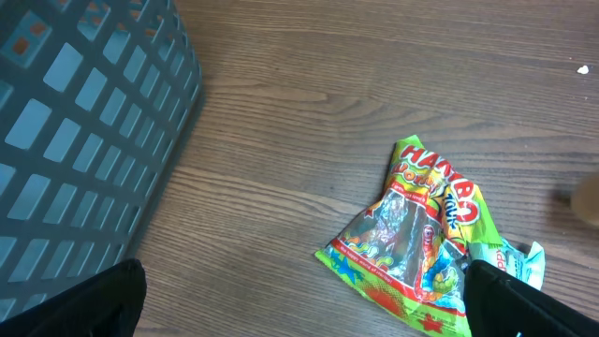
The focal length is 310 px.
The range from the camera to the grey basket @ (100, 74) is 197 millimeters.
For a straight-on approach to the grey basket, shift the end effector 131 millimeters to the left and 42 millimeters up.
The candy bag @ (396, 254) lies ahead of the gripper tips, along the gripper axis, by 136 millimeters.
The lateral shift required before the jaws line up with the candy bag @ (396, 254) is 84 millimeters to the right.
